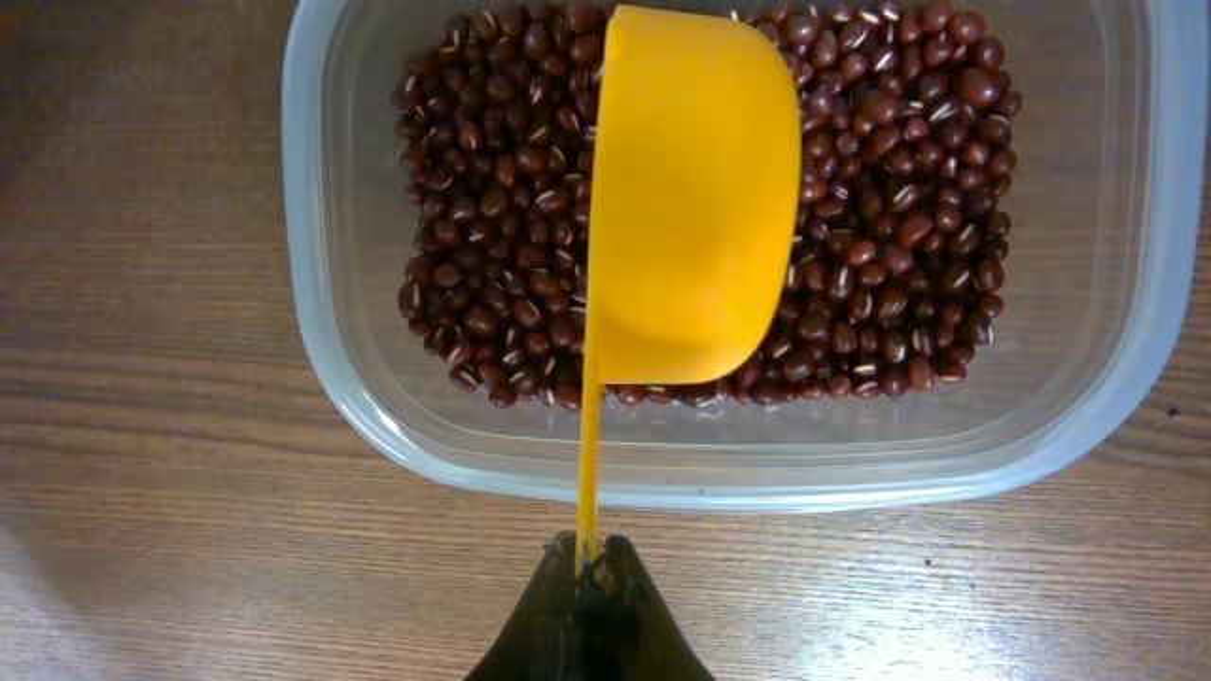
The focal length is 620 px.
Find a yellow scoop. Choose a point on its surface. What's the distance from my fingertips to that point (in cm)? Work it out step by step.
Where the fingertips would meet: at (599, 564), depth ~ 9.5 cm
Yellow scoop: at (695, 157), depth ~ 9.2 cm
Ahead = object depth - fingertip depth = 9.2 - 9.5 = -0.3 cm
Right of the fingertips ~ 1.4 cm
Down from the fingertips ~ -6.2 cm
Total distance = sqrt(ahead**2 + right**2 + down**2) = sqrt((-0.3)**2 + 1.4**2 + (-6.2)**2) = 6.4 cm
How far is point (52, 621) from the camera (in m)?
0.226
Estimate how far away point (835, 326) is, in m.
0.145
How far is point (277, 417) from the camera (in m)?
0.206
